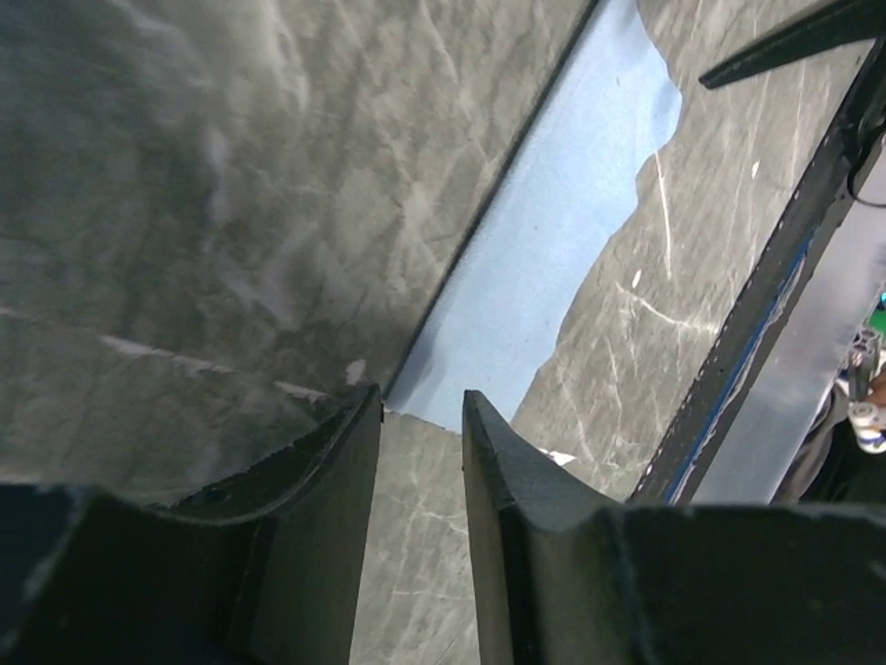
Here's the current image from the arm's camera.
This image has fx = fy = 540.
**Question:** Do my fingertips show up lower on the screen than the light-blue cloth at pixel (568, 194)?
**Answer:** Yes.

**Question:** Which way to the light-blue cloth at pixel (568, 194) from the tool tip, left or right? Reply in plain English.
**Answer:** Relative to the end effector, the light-blue cloth at pixel (568, 194) falls on the right.

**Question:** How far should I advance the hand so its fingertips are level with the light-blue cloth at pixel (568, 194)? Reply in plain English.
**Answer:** The forward offset of the light-blue cloth at pixel (568, 194) from the gripper's fingertips along the gripper's pointing direction is 6.6 cm.

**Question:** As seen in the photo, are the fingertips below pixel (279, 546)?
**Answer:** No.

